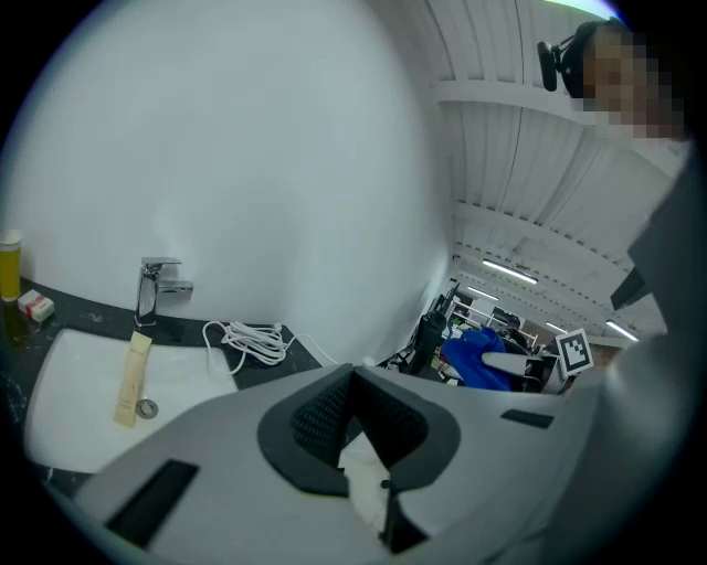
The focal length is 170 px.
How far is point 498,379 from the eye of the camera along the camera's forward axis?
208mm

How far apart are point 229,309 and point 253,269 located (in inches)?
8.85

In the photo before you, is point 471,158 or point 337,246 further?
point 471,158

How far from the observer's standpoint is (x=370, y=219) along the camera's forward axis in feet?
3.974

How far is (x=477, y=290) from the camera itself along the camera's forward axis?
5.158 m

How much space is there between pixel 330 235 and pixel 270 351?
71.3cm

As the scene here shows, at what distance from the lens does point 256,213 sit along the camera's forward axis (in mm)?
615

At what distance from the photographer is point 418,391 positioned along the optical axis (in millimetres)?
69

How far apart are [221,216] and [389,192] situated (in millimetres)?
1195

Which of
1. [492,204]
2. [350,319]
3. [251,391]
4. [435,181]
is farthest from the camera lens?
[492,204]

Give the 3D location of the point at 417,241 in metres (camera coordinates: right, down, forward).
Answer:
(0.816, -0.535, 2.085)

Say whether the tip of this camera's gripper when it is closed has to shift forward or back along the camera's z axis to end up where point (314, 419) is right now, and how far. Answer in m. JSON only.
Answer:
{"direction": "back", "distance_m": 0.047}

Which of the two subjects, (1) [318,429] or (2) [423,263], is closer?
(1) [318,429]

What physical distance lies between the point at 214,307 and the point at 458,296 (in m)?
6.568

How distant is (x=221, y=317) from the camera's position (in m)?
0.651

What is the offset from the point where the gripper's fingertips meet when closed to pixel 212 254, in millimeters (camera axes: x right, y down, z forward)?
(-571, -162, 428)

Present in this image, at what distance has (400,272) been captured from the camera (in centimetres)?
205.1

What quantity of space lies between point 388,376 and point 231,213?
0.741 metres

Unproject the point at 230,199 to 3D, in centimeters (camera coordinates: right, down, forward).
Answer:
(-47.0, -31.2, 50.5)

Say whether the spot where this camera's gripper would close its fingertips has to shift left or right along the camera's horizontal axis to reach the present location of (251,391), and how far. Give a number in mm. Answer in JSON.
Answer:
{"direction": "left", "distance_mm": 57}

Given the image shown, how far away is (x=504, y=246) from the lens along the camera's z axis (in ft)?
11.281

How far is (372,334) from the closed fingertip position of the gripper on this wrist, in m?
2.162

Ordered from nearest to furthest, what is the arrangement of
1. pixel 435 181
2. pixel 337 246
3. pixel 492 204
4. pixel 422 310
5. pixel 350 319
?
pixel 337 246 < pixel 350 319 < pixel 435 181 < pixel 492 204 < pixel 422 310

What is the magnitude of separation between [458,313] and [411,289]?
3884 mm

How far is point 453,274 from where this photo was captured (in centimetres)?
524.7

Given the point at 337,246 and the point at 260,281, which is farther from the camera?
the point at 337,246

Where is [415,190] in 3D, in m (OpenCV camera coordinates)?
(0.641, -0.965, 1.572)
